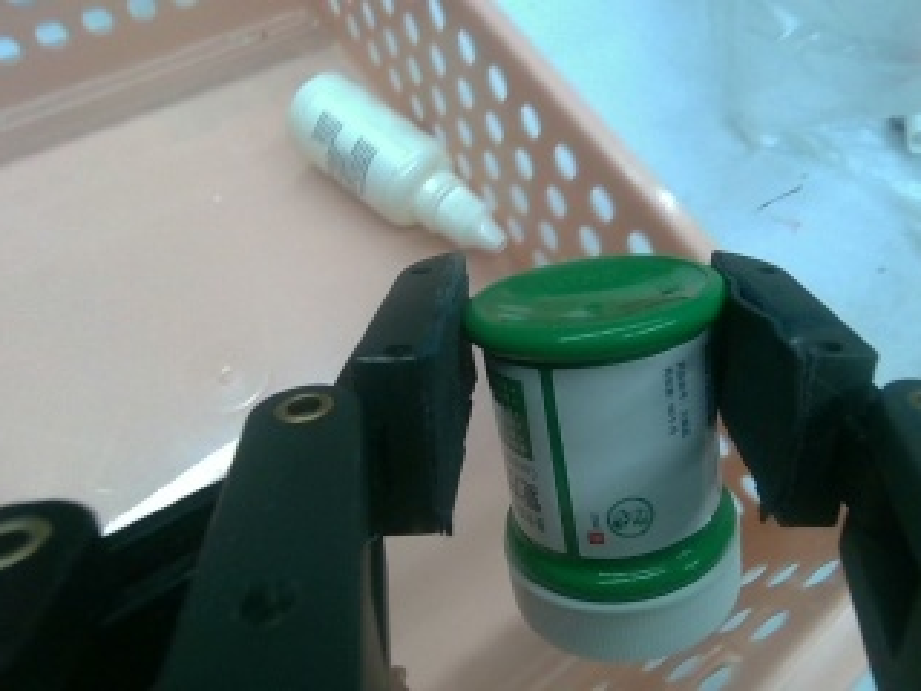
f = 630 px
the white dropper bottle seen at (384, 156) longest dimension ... 8 cm
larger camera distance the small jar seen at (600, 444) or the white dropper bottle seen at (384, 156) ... the white dropper bottle
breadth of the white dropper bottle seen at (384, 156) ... 3 cm
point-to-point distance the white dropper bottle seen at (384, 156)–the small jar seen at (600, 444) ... 14 cm
